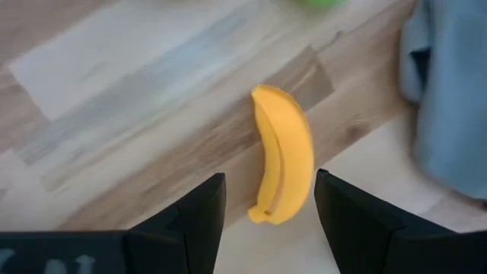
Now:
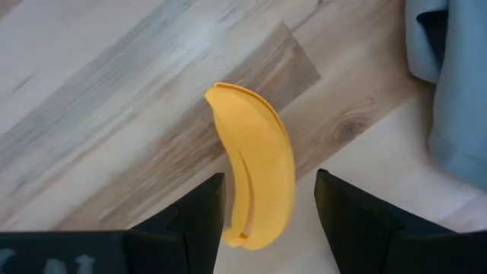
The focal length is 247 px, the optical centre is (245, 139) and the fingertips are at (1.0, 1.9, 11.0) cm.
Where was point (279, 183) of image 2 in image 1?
[304, 167]
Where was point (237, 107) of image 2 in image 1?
[277, 105]
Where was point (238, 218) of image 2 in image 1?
[265, 197]
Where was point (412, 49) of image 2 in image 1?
[403, 76]
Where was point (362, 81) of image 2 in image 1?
[365, 97]
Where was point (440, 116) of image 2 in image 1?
[423, 129]
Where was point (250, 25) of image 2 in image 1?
[286, 44]
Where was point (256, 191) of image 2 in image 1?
[286, 172]
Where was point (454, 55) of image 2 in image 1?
[435, 84]
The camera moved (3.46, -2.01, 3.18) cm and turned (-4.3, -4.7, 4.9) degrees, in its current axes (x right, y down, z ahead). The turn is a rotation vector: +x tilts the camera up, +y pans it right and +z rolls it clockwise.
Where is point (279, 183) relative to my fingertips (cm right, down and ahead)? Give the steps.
In image 1: (304, 167)
Lens distortion: small
Corrected for the turn = (304, 167) rotated by (4.3, 4.7, -4.9) degrees = (327, 143)
Parallax in x = 327 - 279 = 48 px
Pixels from centre = 327 - 245 = 82 px
Depth = (focal length * move right - pixels from centre * move ahead) / parallax = (247 * 3.46 - 82 * 3.18) / 48 = (854.62 - 260.76) / 48 = 593.86 / 48 = 12.4 cm
Right of the camera = (x - centre x) * depth / focal length = (279 - 245) * 12.4 / 247 = 1.7 cm
Down from the camera = (y - centre y) * depth / focal length = (183 - 139) * 12.4 / 247 = 2.2 cm
From the fingertips = (right, down, depth) - fingertips = (1.7, 2.2, 12.4) - (1.0, 1.9, 11.0) = (0.7, 0.3, 1.4) cm
Would closing now pinch that exact spot? maybe
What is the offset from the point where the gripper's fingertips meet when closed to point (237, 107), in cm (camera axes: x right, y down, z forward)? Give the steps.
In image 1: (277, 105)
Lens distortion: small
Corrected for the turn = (277, 105) rotated by (4.3, 4.7, -4.9) degrees = (295, 82)
Parallax in x = 295 - 237 = 58 px
Pixels from centre = 295 - 245 = 50 px
Depth = (focal length * move right - pixels from centre * move ahead) / parallax = (247 * 3.46 - 50 * 3.18) / 58 = (854.62 - 159) / 58 = 695.62 / 58 = 12.0 cm
Right of the camera = (x - centre x) * depth / focal length = (237 - 245) * 12.0 / 247 = -0.4 cm
Down from the camera = (y - centre y) * depth / focal length = (107 - 139) * 12.0 / 247 = -1.6 cm
From the fingertips = (right, down, depth) - fingertips = (-0.4, -1.6, 12.0) - (1.0, 1.9, 11.0) = (-1.4, -3.5, 1.0) cm
Would closing now pinch that exact spot? no
